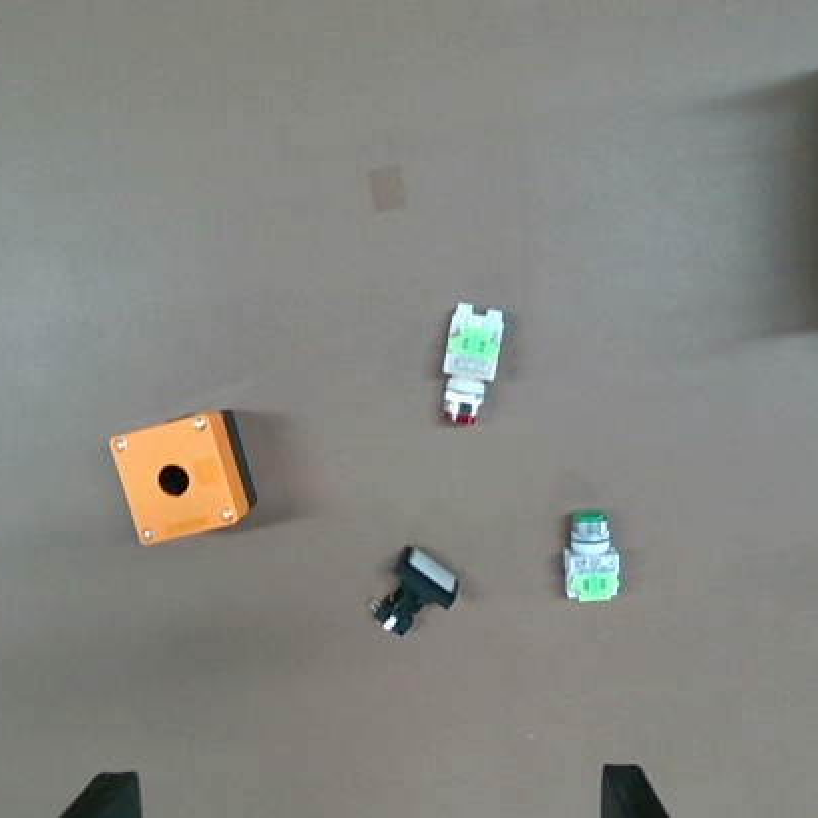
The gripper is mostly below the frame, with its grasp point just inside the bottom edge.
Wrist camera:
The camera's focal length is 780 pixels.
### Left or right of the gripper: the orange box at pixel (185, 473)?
From what I can see, left.

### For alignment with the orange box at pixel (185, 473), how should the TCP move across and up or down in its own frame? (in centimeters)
Go 15.4 cm to the left and 4.2 cm up.

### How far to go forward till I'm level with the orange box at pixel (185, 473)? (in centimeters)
Roughly 37.0 cm.

